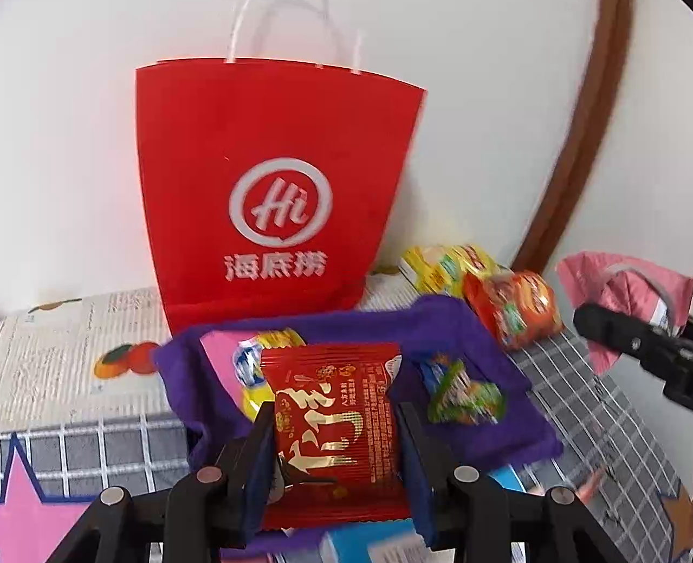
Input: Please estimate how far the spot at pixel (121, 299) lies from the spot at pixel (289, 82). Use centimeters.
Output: Around 32.8 centimeters, point to point.
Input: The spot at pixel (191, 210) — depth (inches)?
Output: Somewhere near 9.6 inches.
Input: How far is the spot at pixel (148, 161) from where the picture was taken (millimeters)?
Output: 201 millimeters.
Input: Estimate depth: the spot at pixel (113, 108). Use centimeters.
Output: It's 24.1 centimeters away.
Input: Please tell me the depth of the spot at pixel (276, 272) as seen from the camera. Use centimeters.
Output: Depth: 31.7 centimeters.
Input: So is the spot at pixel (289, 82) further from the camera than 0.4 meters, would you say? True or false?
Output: false
